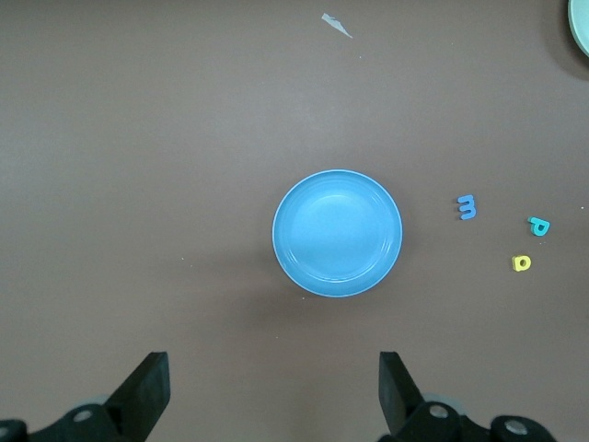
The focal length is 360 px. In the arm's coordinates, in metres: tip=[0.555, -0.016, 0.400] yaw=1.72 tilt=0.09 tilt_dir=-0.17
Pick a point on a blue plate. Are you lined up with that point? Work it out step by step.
Blue plate: pixel (338, 227)
Going straight down, the gripper lands at: (297, 221)
Offset right in the image ≈ 0.063 m
Offset up in the image ≈ -0.011 m
Image right, in the arm's axes = (cos(yaw), sin(yaw)) = (cos(1.72), sin(1.72)) = (-0.149, 0.989)
Image up, in the arm's axes = (-sin(yaw), cos(yaw)) = (-0.989, -0.149)
Move = offset right × image right + offset up × image up = 0.063 × (-0.149, 0.989) + (-0.011) × (-0.989, -0.149) = (0.001, 0.064) m
Target = tip + move = (0.555, -0.016) + (0.001, 0.064) = (0.556, 0.048) m
Distance to move = √(0.001² + 0.064²) = 0.064 m
Lined up (within 0.02 m)? 0.064 ≥ 0.02, so no
